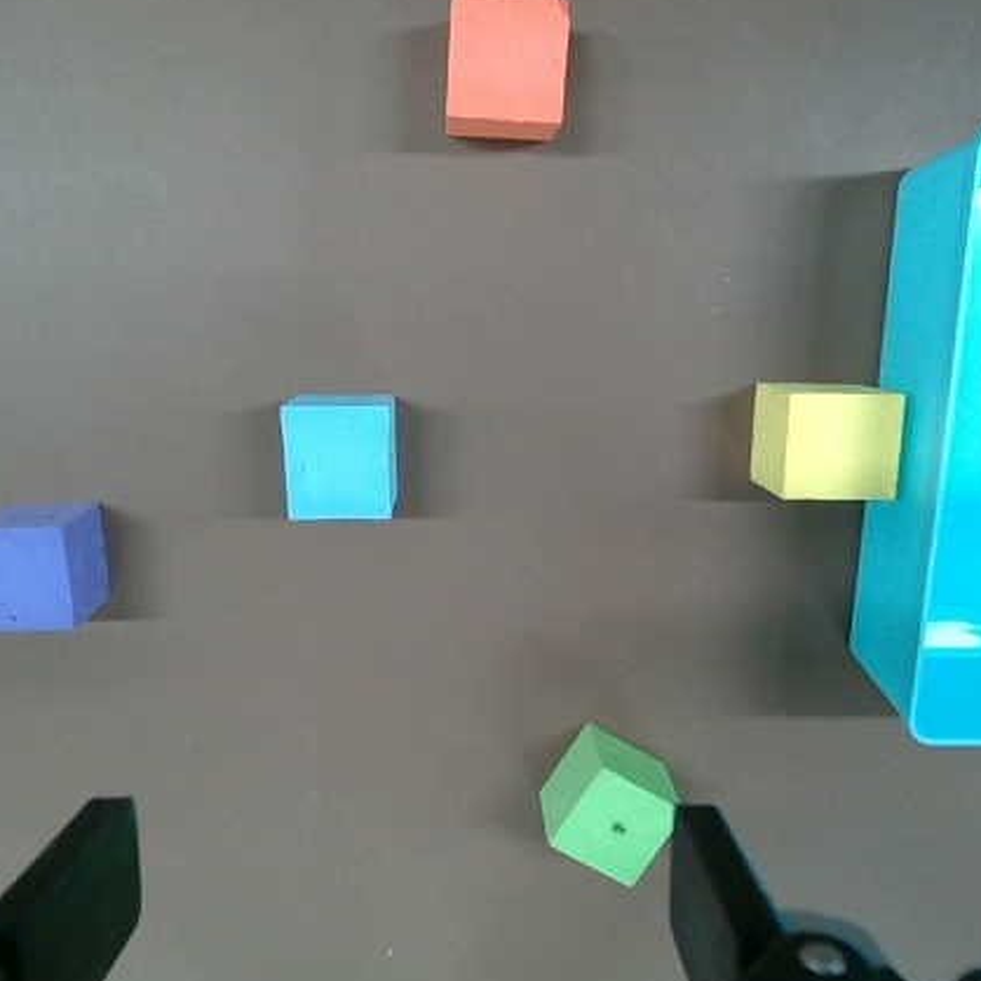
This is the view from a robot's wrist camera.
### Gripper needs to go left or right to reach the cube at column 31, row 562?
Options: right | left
left

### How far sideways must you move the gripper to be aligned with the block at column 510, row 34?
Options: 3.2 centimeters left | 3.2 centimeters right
3.2 centimeters right

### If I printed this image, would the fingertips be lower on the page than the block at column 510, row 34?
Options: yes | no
yes

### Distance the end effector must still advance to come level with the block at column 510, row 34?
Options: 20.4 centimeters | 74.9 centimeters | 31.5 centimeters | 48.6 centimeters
31.5 centimeters

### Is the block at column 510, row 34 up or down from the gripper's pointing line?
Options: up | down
up

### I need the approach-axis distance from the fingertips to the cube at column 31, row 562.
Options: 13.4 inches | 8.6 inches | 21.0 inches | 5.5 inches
13.4 inches

